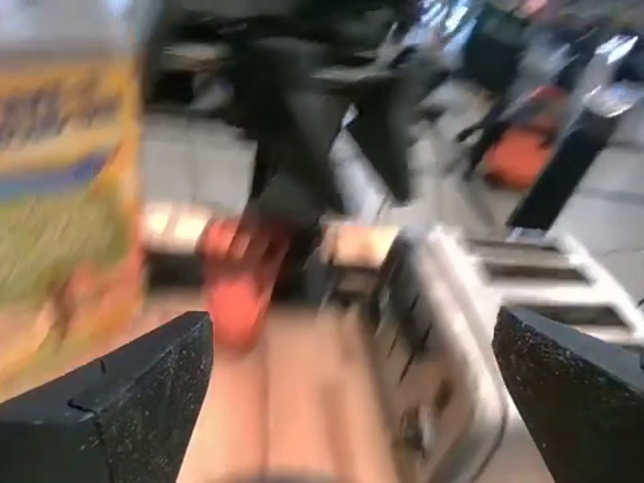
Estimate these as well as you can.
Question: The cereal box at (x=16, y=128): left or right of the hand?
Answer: left

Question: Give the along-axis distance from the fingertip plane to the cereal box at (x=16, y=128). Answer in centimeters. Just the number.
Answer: 23.1

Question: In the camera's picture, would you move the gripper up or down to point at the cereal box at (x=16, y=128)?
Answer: up

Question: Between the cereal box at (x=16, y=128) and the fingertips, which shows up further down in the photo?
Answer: the fingertips

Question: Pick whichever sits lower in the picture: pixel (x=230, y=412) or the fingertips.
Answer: pixel (x=230, y=412)

